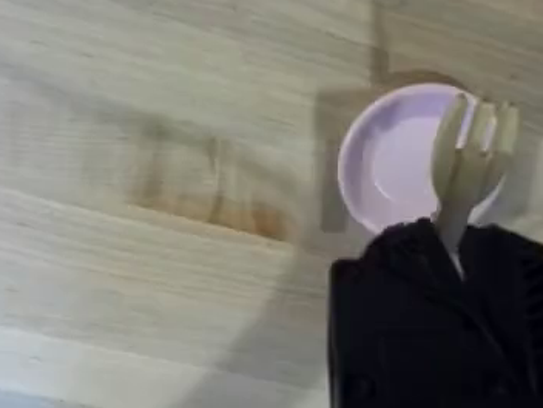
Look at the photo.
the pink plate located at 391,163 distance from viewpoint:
26.3 centimeters
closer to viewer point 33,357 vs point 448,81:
point 448,81
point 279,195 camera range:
27.7 centimeters
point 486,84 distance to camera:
25.0 centimeters
